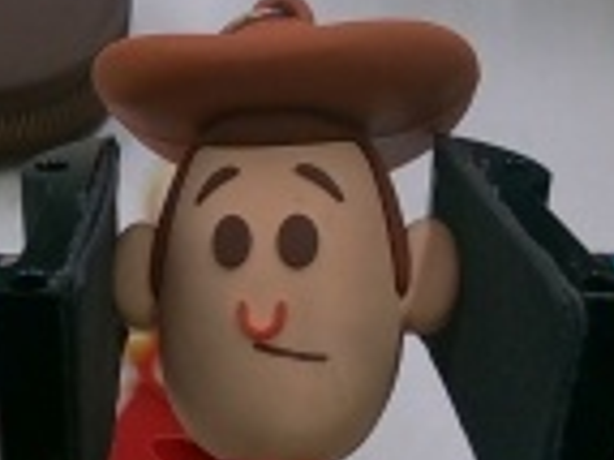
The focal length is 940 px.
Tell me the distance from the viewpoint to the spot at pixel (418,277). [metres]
roughly 0.103 metres
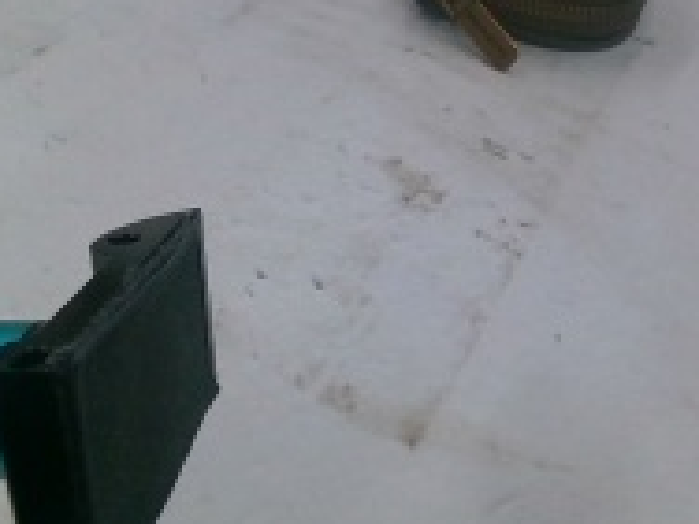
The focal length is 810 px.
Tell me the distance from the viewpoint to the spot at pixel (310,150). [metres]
roughly 0.229 metres
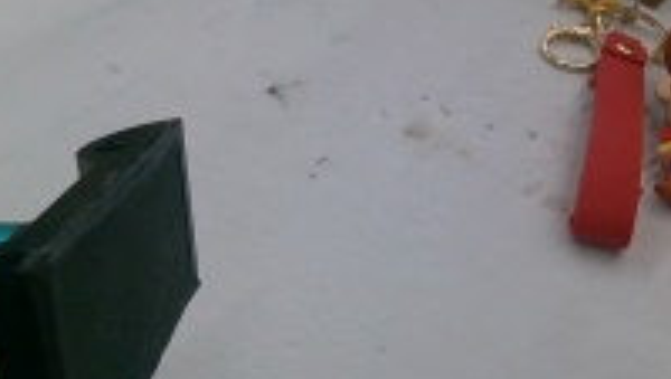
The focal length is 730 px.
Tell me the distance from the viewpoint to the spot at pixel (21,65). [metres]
roughly 0.259 metres
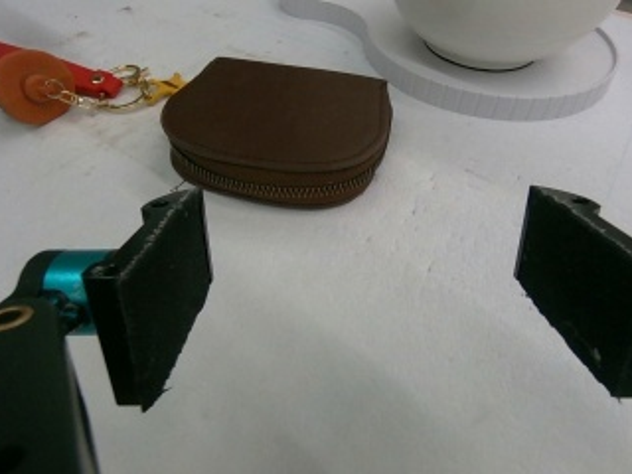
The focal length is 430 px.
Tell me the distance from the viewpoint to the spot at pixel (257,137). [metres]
roughly 0.189 metres
